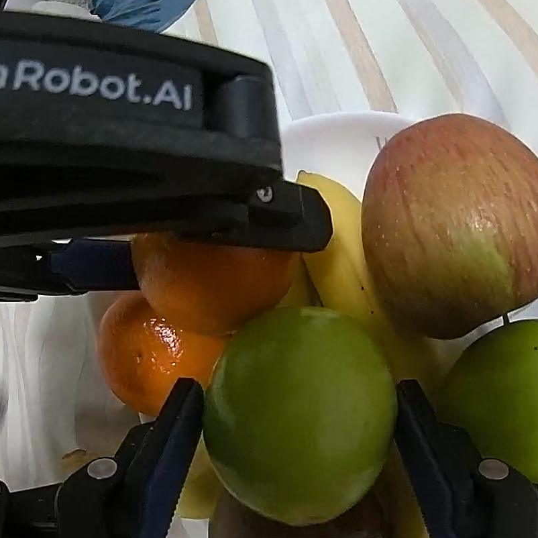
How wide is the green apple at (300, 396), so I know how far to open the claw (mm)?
45

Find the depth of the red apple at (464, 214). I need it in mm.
89

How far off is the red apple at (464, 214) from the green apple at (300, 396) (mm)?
55

